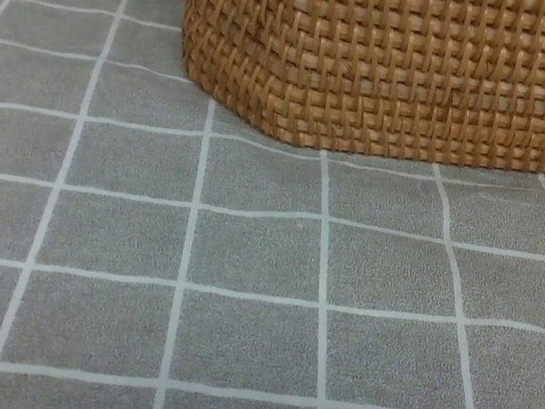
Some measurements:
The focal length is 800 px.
Can the camera see the grey checked bench right now? Yes
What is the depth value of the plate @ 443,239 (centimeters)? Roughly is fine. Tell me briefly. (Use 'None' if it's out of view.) None
how far away is the spot at 253,238 from the camera in this shot
In centimeters, please. Roughly is fine. Tell me briefly. 29 cm or so.
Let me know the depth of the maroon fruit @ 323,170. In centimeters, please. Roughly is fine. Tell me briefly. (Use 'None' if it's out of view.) None
